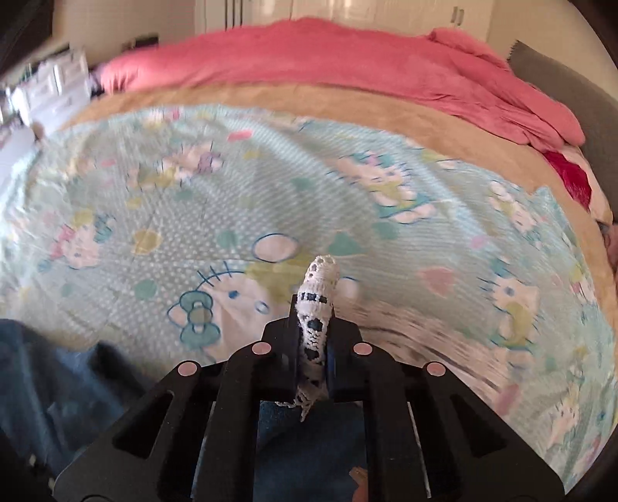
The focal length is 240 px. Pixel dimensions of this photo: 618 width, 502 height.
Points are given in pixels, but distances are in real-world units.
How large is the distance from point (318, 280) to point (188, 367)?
0.210 feet

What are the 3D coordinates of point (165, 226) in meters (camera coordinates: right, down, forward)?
(-0.129, -0.018, 0.187)

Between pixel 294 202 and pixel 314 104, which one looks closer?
pixel 294 202

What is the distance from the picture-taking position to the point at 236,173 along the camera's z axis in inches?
9.00

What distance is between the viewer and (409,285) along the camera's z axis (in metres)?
0.169

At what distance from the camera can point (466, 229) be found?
20.1 centimetres

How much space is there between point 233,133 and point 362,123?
19.3cm

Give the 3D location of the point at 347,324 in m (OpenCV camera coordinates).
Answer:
(0.016, 0.032, 0.094)

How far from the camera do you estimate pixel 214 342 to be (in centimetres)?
13.6

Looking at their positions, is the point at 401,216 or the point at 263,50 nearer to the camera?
the point at 401,216

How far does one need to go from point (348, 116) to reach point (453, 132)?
0.796 feet

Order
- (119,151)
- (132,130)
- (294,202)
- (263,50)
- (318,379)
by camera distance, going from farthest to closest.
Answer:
(263,50) > (132,130) > (119,151) > (294,202) > (318,379)

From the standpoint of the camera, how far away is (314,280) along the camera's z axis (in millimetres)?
103

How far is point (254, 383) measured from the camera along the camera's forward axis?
2.52 inches

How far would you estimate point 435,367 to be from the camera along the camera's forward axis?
0.065 metres

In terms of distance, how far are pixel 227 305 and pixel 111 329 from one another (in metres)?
0.103

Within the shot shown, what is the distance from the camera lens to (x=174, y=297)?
0.496 feet
